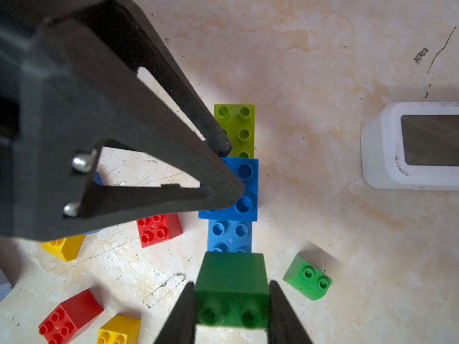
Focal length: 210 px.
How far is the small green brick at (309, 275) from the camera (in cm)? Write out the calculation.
True size ~ 2.9 cm
Opposite edges: (298, 291), (316, 267)
Size in pixels = sqrt((316 - 298)**2 + (291 - 267)**2) = 30 px
Depth = focal length * true size / size in pixels = 210 * 2.9 / 30 = 20.3 cm
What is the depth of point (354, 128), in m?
0.24
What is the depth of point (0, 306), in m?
0.25
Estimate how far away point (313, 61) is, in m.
0.25
